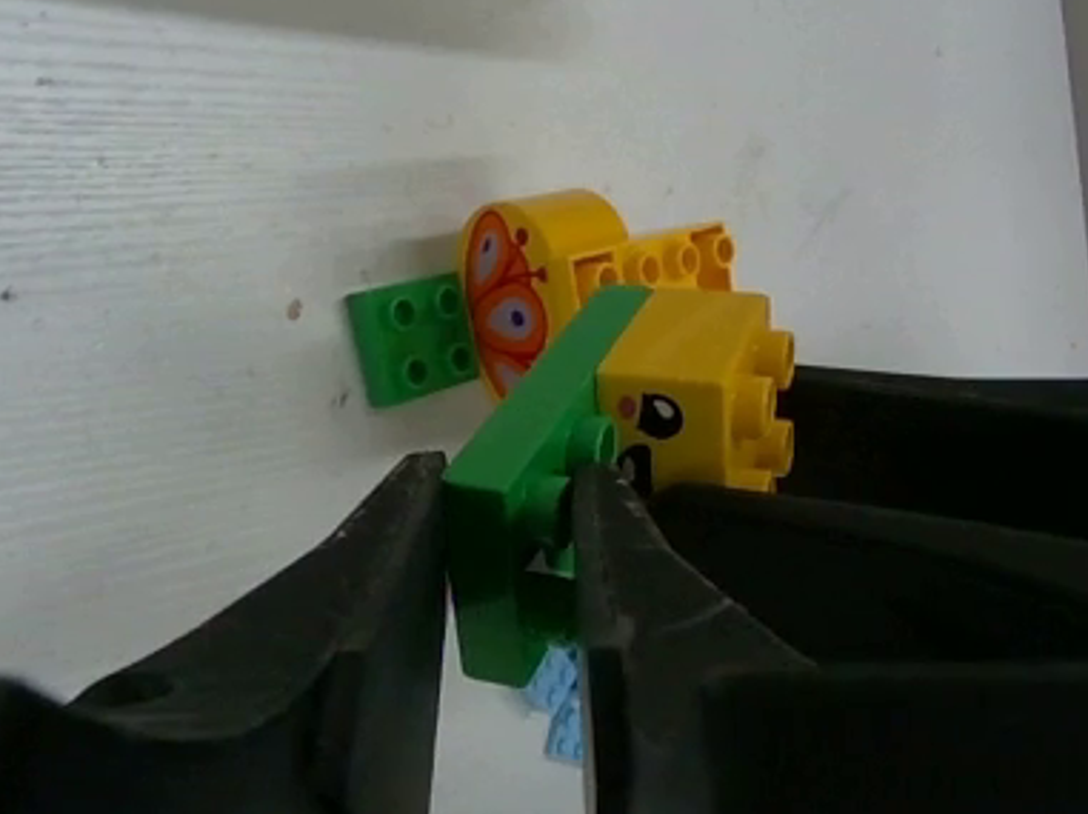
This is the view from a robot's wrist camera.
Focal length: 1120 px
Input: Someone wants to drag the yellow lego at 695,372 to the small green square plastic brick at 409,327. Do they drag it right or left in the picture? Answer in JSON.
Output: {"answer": "left"}
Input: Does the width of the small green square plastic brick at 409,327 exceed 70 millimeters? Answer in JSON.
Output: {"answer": false}
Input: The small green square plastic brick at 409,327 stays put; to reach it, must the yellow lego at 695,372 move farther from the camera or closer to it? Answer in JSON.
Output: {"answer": "farther"}
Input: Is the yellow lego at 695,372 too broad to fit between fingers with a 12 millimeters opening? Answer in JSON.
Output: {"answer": true}
